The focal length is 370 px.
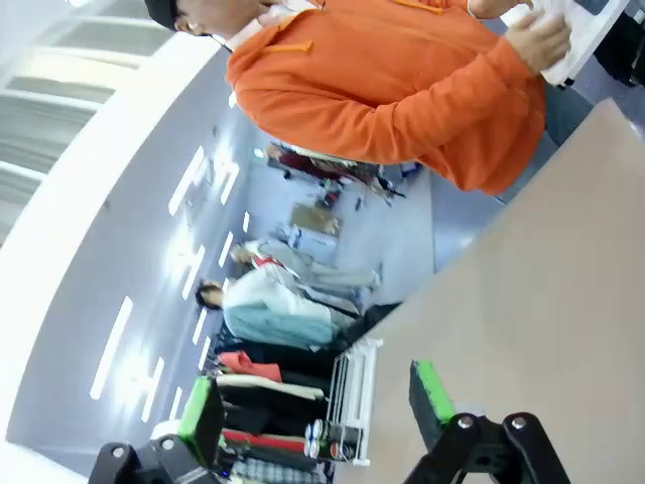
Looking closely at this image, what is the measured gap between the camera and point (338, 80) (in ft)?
1.672

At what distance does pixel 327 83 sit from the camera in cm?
51.4

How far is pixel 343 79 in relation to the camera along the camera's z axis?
508mm

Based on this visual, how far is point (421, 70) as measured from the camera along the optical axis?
488 mm

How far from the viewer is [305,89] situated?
523 millimetres

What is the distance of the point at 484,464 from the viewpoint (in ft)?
0.277

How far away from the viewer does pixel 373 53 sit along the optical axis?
1.623 feet

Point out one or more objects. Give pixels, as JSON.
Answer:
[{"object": "distant dispenser", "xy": [352, 387]}]
